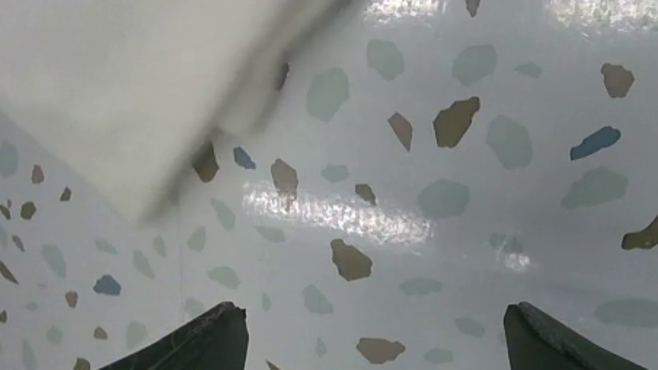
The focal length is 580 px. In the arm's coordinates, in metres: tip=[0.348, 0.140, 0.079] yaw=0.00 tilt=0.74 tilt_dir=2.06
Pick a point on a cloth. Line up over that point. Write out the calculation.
Cloth: pixel (125, 19)
Spot straight below the gripper: (449, 255)
Offset right in the picture ≈ -0.112 m
Offset up in the picture ≈ 0.084 m
Picture right, in the arm's axes = (cos(yaw), sin(yaw)) = (cos(0.00), sin(0.00)) = (1.000, 0.000)
Picture up, in the arm's axes = (-sin(yaw), cos(yaw)) = (0.000, 1.000)
Move = offset right · picture right + offset up · picture up = -0.112 · (1.000, 0.000) + 0.084 · (0.000, 1.000) = (-0.112, 0.084) m
New position = tip + move = (0.348, 0.140) + (-0.112, 0.084) = (0.236, 0.224) m
Length of the move = √((-0.112)² + 0.084²) = 0.140 m
Lined up before the move (within 0.02 m)? 0.140 ≥ 0.02, so no
